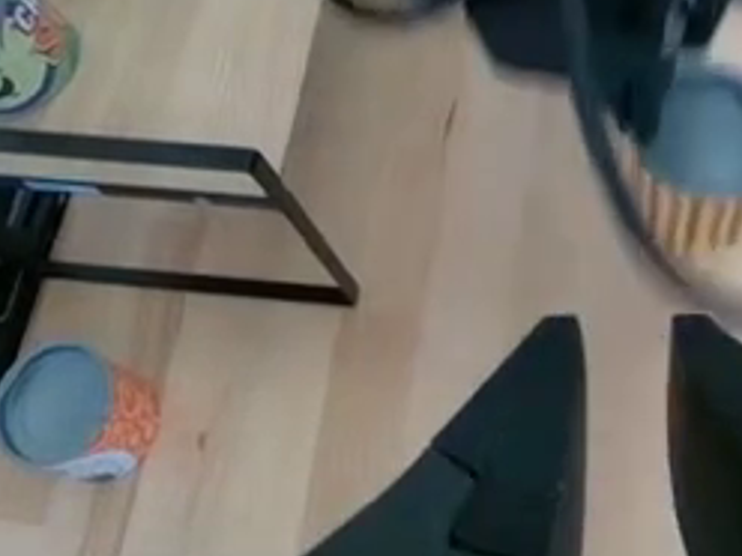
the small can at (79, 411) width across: 8.2 centimetres
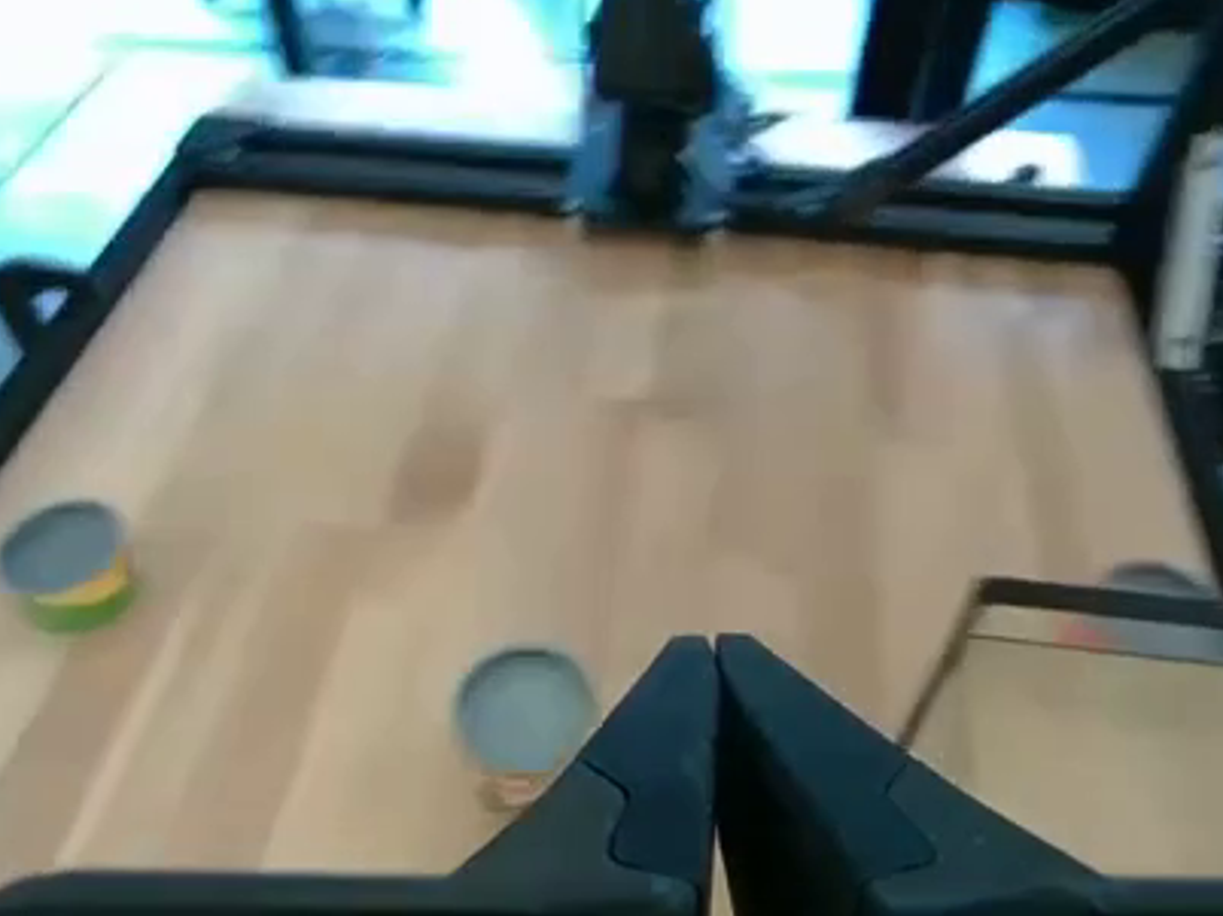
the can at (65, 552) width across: 6.2 centimetres
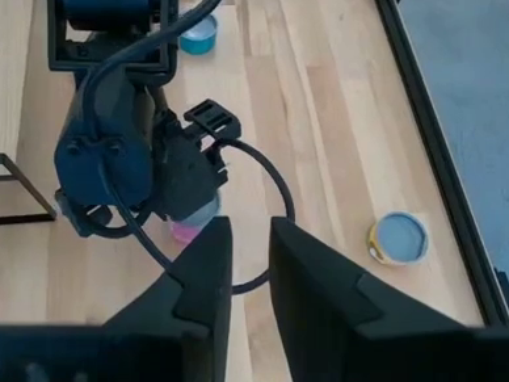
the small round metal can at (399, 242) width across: 7.0 centimetres
